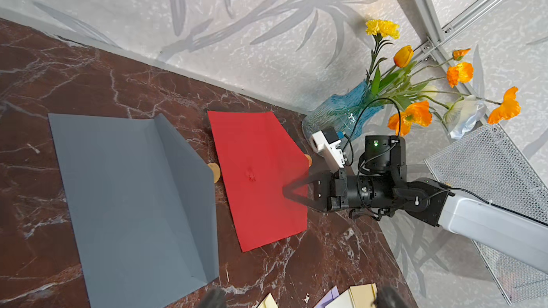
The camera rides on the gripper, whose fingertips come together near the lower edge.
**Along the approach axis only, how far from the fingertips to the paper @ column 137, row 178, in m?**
About 0.206 m

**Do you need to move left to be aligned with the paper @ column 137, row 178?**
Yes

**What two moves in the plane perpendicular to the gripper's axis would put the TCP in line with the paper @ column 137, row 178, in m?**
0.196 m left, then 0.081 m down

